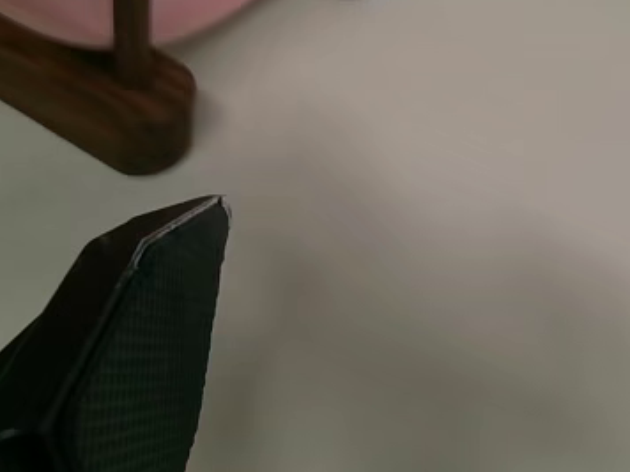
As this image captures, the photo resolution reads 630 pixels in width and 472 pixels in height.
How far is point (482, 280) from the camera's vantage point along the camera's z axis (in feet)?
0.55

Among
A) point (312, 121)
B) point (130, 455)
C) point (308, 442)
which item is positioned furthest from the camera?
point (312, 121)

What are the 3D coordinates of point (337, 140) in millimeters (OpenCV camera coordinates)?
(6, -26, 190)

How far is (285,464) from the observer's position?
0.13 meters

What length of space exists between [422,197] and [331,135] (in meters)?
0.03

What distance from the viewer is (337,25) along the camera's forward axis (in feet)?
0.74

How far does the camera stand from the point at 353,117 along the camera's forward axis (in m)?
0.20

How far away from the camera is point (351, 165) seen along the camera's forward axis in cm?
18.6

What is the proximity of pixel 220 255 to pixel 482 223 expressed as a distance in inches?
3.75

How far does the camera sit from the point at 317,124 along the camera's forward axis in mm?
193

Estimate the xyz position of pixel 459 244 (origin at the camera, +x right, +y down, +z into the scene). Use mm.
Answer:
(36, 2, 173)

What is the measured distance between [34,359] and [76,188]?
11.1cm

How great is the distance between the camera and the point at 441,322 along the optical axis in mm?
157

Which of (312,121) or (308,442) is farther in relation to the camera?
(312,121)

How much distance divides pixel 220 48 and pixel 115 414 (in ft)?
0.50

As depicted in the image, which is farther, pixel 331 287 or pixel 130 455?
pixel 331 287

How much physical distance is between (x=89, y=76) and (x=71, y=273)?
0.10 metres

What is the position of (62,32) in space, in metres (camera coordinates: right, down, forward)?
(-0.051, -0.042, 0.146)

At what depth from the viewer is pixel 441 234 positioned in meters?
0.17

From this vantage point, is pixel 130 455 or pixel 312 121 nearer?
pixel 130 455

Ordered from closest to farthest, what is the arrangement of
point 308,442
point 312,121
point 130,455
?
point 130,455 → point 308,442 → point 312,121

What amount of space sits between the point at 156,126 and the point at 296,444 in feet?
0.25

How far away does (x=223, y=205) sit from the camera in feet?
0.34
